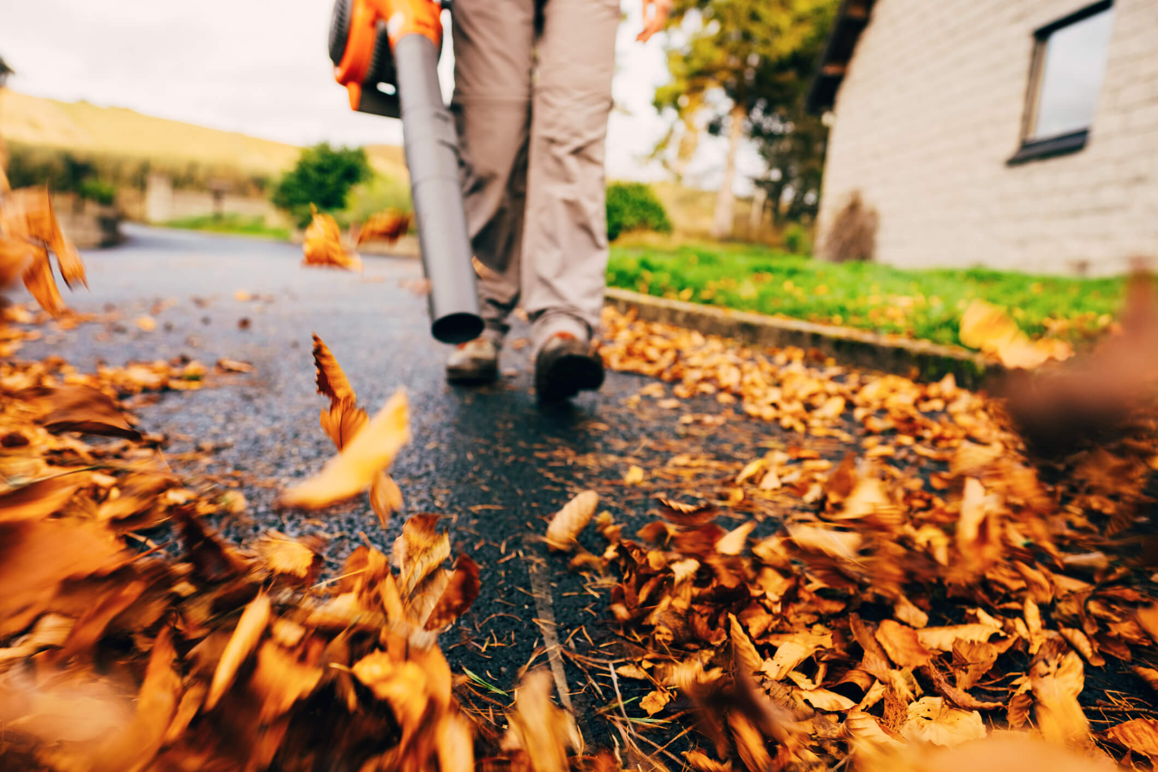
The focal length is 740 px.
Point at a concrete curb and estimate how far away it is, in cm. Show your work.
Position in the image: (815, 339)
Edge pixels: (607, 297), (996, 374)
Span in the image = √((996 - 607)² + (374 - 297)²) = 397 px
Actual span ≈ 116.5 cm
Depth = focal length · actual span / span in the image = 740 · 116.5 / 397 = 217.2 cm
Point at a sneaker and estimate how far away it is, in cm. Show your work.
Position in the image: (566, 368)
Edge pixels: (535, 385), (597, 352)
Span in the image = √((597 - 535)² + (385 - 352)²) = 70 px
Actual span ≈ 13.6 cm
Depth = focal length · actual span / span in the image = 740 · 13.6 / 70 = 143.8 cm
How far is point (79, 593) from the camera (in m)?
0.59
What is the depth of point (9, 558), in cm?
56.4
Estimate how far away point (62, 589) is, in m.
0.58
